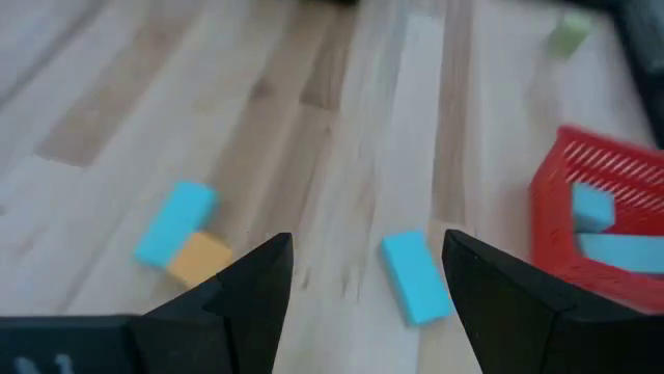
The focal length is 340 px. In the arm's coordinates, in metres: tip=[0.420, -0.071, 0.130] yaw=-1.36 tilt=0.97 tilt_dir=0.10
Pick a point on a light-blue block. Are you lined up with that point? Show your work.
Light-blue block: pixel (422, 296)
Spot straight below the gripper: (322, 330)
Gap right in the image ≈ 0.064 m
Gap up in the image ≈ 0.020 m
Image right, in the arm's axes = (cos(yaw), sin(yaw)) = (cos(-1.36), sin(-1.36)) = (0.209, -0.978)
Image up, in the arm's axes = (-sin(yaw), cos(yaw)) = (0.978, 0.209)
Move = gap right × image right + gap up × image up = 0.064 × (0.209, -0.978) + 0.020 × (0.978, 0.209) = (0.033, -0.058) m
New position = tip + move = (0.420, -0.071) + (0.033, -0.058) = (0.453, -0.129) m
Distance to move = √(0.033² + (-0.058)²) = 0.067 m
Lined up (within 0.02 m)? 0.067 ≥ 0.02, so no
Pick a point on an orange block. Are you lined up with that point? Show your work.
Orange block: pixel (203, 259)
Spot straight below the gripper: (322, 330)
Gap right in the image ≈ -0.075 m
Gap up in the image ≈ 0.031 m
Image right, in the arm's axes = (cos(yaw), sin(yaw)) = (cos(-1.36), sin(-1.36)) = (0.209, -0.978)
Image up, in the arm's axes = (-sin(yaw), cos(yaw)) = (0.978, 0.209)
Move = gap right × image right + gap up × image up = -0.075 × (0.209, -0.978) + 0.031 × (0.978, 0.209) = (0.015, 0.080) m
New position = tip + move = (0.420, -0.071) + (0.015, 0.080) = (0.435, 0.009) m
Distance to move = √(0.015² + 0.080²) = 0.081 m
Lined up (within 0.02 m)? 0.081 ≥ 0.02, so no
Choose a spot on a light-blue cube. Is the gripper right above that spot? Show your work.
Light-blue cube: pixel (593, 209)
Spot straight below the gripper: (322, 330)
Gap right in the image ≈ 0.192 m
Gap up in the image ≈ 0.080 m
Image right, in the arm's axes = (cos(yaw), sin(yaw)) = (cos(-1.36), sin(-1.36)) = (0.209, -0.978)
Image up, in the arm's axes = (-sin(yaw), cos(yaw)) = (0.978, 0.209)
Move = gap right × image right + gap up × image up = 0.192 × (0.209, -0.978) + 0.080 × (0.978, 0.209) = (0.118, -0.171) m
New position = tip + move = (0.420, -0.071) + (0.118, -0.171) = (0.538, -0.242) m
Distance to move = √(0.118² + (-0.171)²) = 0.208 m
Lined up (within 0.02 m)? 0.208 ≥ 0.02, so no
